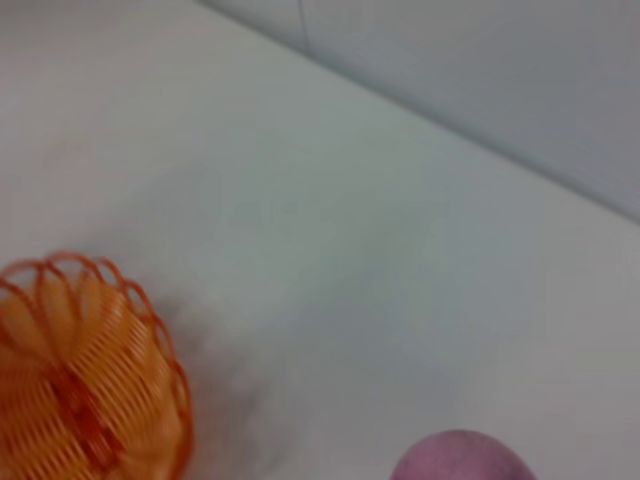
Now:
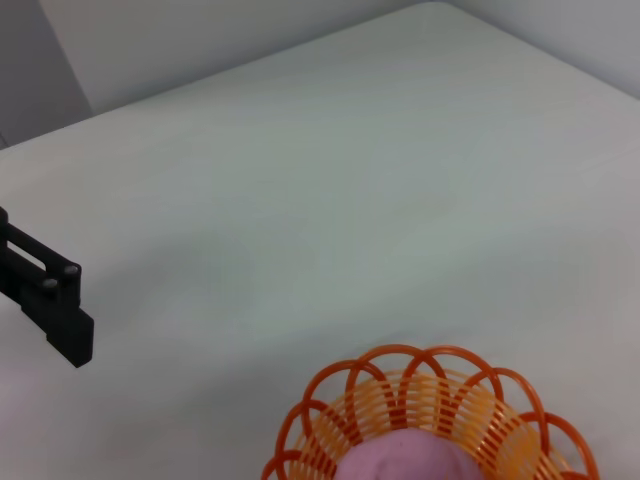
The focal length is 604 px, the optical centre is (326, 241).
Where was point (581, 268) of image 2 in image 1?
[188, 177]
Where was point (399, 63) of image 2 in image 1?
[50, 23]
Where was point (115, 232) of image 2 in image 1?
out of view
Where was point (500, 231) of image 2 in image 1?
[131, 161]
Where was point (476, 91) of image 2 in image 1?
[117, 42]
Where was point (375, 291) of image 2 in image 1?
[28, 231]
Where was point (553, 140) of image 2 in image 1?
[176, 77]
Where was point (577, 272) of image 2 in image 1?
[185, 181]
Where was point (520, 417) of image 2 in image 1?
[111, 291]
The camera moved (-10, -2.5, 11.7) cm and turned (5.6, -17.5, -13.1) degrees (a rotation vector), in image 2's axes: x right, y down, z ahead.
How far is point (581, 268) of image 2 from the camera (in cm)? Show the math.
Match in image 1: (188, 177)
Lens distortion: small
Without the rotation = (188, 177) rotated by (-5.6, 17.5, 13.1) degrees = (385, 229)
Shift in x = 385 − 581 = -196 px
Pixels from centre = 385 − 326 = 59 px
Depth = (focal length × move right − pixels from centre × move ahead) / shift = (604 × (-10) − 59 × 11.7) / (-196) = (-6040 − 690.3) / (-196) = -6730.3 / (-196) = 34.3 cm
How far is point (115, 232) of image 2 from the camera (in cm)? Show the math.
Match in image 1: out of view, so can't triangulate
Estimated depth ≈ 46.0 cm
